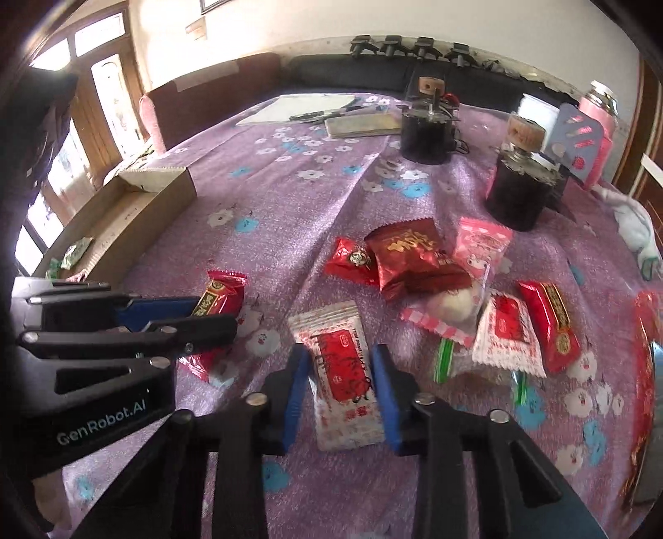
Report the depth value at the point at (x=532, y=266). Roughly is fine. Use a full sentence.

From where the picture was taken, the point at (x=532, y=266) is about 15 centimetres away.

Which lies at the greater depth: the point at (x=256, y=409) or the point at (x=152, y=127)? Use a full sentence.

Checking the point at (x=256, y=409) against the point at (x=152, y=127), the farther from the camera turns out to be the point at (x=152, y=127).

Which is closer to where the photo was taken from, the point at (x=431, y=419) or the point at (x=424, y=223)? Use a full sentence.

Between the point at (x=431, y=419) and the point at (x=424, y=223), the one that comes first in depth is the point at (x=431, y=419).

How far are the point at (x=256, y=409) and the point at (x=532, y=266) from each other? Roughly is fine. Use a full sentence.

The Euclidean distance from the point at (x=256, y=409) to the point at (x=532, y=266) measures 19 centimetres.

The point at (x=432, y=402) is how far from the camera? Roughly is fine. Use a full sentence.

The point at (x=432, y=402) sits 7 centimetres from the camera.

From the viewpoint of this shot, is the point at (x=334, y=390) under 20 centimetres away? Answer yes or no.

Yes

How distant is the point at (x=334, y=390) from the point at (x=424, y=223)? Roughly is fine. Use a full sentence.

The point at (x=424, y=223) and the point at (x=334, y=390) are 13 centimetres apart.

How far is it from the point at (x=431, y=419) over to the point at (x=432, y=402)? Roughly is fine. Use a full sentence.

The straight-line distance between the point at (x=431, y=419) and the point at (x=432, y=402) is 1 centimetre.

